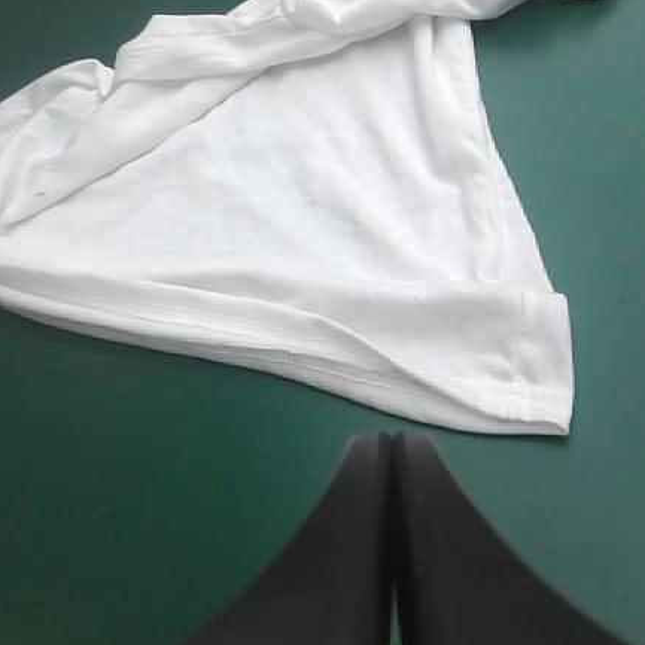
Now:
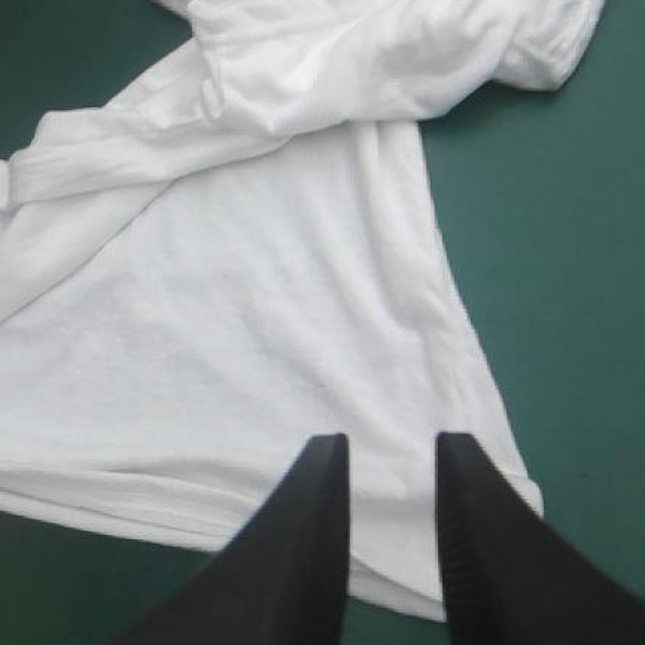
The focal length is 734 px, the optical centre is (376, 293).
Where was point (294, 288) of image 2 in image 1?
[344, 152]
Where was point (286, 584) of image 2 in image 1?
on the gripper
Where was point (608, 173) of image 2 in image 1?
out of view
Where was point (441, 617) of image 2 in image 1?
[458, 426]
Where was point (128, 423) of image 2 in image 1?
[180, 258]
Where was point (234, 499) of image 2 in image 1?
[264, 312]
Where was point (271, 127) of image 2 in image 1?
[338, 19]
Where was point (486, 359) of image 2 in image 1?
[522, 205]
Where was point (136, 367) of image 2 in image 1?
[194, 215]
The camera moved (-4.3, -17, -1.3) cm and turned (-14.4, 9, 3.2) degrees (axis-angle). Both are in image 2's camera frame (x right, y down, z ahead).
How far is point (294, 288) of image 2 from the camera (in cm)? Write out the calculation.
Same point in image 1: (344, 152)
Lens distortion: small
Corrected for the turn = (344, 152) rotated by (14.4, -9, -3.2) degrees = (204, -54)
Parallax in y = -54 - 288 = -342 px
Pixels from centre = -54 - 293 = -347 px
Depth = (focal length × move down - pixels from centre × move ahead) / parallax = (734 × (-17) - (-347) × (-1.3)) / (-342) = (-12478 - 451.1) / (-342) = -12929.1 / (-342) = 37.8 cm
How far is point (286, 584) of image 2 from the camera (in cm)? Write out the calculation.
Same point in image 1: it moves with the camera, so can't triangulate
Estimated depth ≈ 7.7 cm
